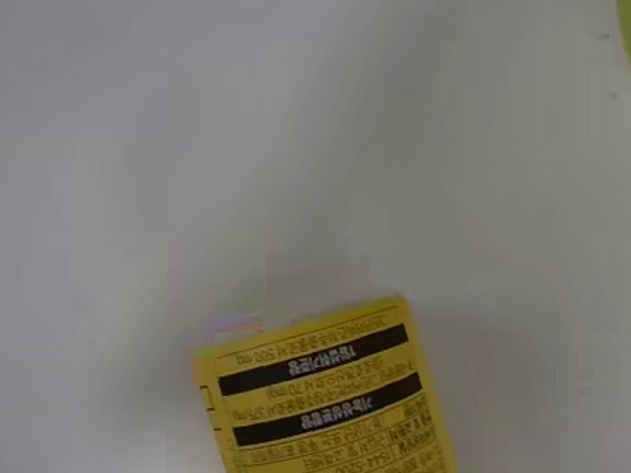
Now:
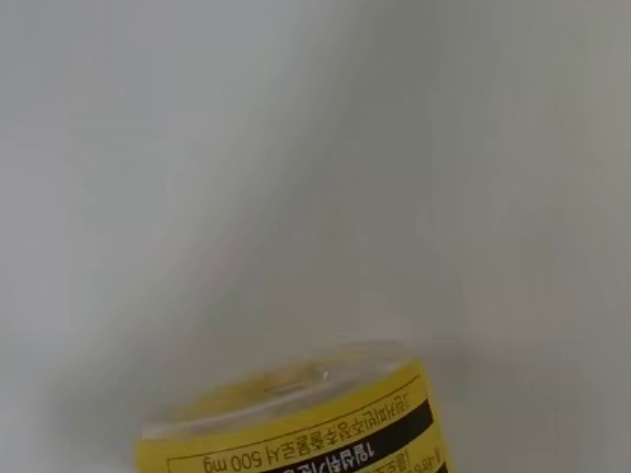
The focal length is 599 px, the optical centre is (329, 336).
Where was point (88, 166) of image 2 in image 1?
[174, 156]
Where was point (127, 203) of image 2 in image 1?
[203, 184]
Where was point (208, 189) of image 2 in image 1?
[265, 176]
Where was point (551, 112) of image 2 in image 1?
[529, 124]
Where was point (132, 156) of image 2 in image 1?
[208, 149]
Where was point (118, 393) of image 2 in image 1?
[189, 333]
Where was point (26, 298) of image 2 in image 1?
[120, 256]
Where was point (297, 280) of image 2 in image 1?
[332, 247]
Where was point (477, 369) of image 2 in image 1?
[471, 321]
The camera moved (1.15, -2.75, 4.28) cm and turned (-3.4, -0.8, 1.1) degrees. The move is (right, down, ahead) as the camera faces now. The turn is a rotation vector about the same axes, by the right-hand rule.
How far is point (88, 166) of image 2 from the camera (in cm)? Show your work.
Match in image 1: (174, 156)
Lens distortion: small
With the camera's turn undone = (174, 156) rotated by (3.4, 0.8, -1.1) degrees = (176, 120)
Disparity in x = 176 - 88 = 88 px
Pixels from centre = 176 - 329 = -153 px
Depth = (focal length · move right - pixels from centre · move ahead) / disparity = (599 · 1.15 - (-153) · 4.28) / 88 = (688.85 - (-654.84)) / 88 = 1343.69 / 88 = 15.3 cm
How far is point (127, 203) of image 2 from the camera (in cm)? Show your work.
Match in image 1: (203, 184)
Lens distortion: small
With the camera's turn undone = (203, 184) rotated by (3.4, 0.8, -1.1) degrees = (206, 148)
Disparity in x = 206 - 127 = 79 px
Pixels from centre = 206 - 329 = -123 px
Depth = (focal length · move right - pixels from centre · move ahead) / disparity = (599 · 1.15 - (-123) · 4.28) / 79 = (688.85 - (-526.44)) / 79 = 1215.29 / 79 = 15.4 cm
